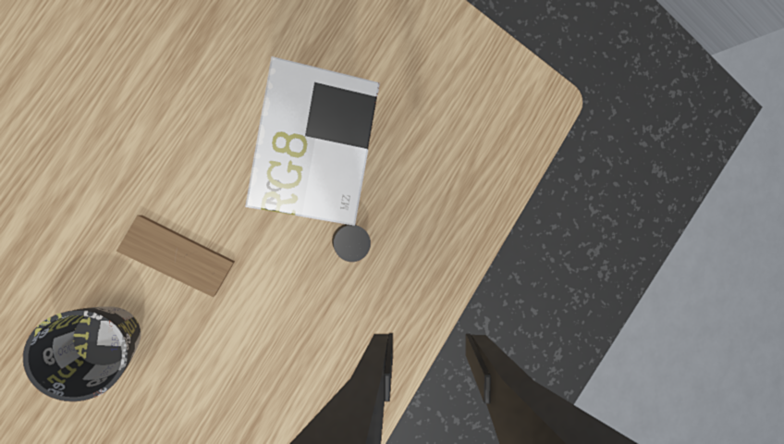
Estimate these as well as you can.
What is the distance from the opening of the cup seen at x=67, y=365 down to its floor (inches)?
approximately 1.3 inches
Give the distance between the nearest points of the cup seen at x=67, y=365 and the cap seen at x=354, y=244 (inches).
approximately 5.2 inches
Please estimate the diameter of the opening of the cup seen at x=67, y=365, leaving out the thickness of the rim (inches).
approximately 1.8 inches
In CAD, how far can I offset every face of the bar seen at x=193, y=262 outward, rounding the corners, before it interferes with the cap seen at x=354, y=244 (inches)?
approximately 2.7 inches
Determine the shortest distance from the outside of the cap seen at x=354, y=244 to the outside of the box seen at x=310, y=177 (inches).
approximately 0.3 inches
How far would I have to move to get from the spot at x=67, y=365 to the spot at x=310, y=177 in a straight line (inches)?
approximately 8.4 inches
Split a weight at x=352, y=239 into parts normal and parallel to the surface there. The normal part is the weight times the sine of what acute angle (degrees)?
approximately 90 degrees
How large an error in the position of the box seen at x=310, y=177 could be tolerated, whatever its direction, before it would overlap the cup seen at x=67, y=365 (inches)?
approximately 4.3 inches
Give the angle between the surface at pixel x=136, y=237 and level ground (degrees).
approximately 0 degrees
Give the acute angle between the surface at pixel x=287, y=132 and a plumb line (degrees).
approximately 90 degrees
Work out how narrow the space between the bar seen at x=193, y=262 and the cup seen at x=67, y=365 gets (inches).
approximately 1.2 inches
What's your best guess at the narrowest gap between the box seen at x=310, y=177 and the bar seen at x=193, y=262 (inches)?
approximately 1.8 inches
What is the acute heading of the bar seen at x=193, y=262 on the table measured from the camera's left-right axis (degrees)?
approximately 29 degrees
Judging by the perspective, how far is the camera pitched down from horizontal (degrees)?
approximately 79 degrees
